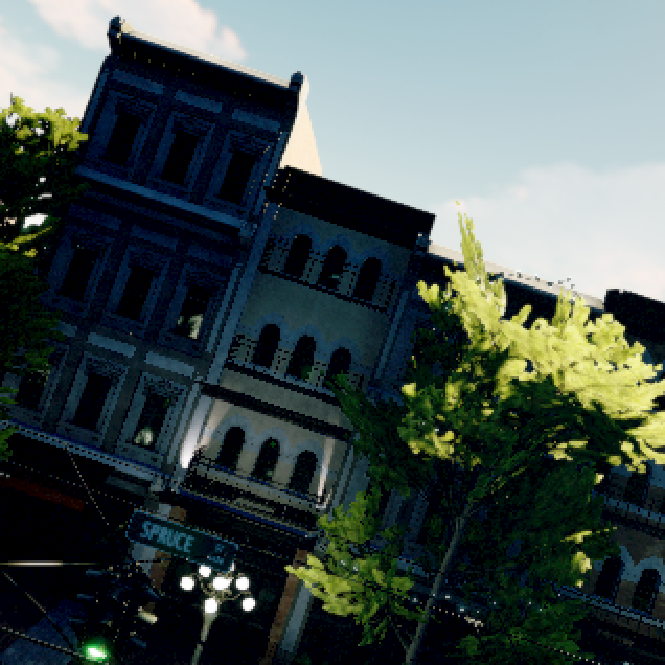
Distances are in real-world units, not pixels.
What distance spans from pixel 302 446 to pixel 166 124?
9224 millimetres

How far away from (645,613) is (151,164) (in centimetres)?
1727

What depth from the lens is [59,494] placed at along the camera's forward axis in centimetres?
1594

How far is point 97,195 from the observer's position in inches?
692

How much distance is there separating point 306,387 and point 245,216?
4.78 meters

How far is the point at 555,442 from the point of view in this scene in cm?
1238

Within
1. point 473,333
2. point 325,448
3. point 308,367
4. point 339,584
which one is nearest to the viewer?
point 473,333

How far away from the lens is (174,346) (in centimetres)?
1803

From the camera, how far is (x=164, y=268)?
1806 cm

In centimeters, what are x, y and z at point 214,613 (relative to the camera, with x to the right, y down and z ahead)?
(-226, 541, 1338)

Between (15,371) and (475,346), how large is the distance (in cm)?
1089

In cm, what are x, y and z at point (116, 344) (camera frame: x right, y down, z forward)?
(-557, 26, 1764)

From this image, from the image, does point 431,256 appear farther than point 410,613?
Yes

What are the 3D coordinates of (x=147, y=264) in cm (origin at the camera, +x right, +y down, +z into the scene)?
(-490, -185, 1800)

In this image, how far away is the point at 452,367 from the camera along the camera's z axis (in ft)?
43.0

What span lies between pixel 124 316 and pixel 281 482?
6019mm

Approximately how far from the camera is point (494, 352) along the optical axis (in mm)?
10380

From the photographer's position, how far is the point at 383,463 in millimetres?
13224

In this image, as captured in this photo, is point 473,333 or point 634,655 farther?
point 634,655

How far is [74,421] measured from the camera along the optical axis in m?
17.8

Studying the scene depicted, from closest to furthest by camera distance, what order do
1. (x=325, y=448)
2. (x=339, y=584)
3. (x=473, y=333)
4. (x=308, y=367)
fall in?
(x=473, y=333), (x=339, y=584), (x=308, y=367), (x=325, y=448)

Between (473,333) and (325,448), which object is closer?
(473,333)

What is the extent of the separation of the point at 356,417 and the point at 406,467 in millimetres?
1566
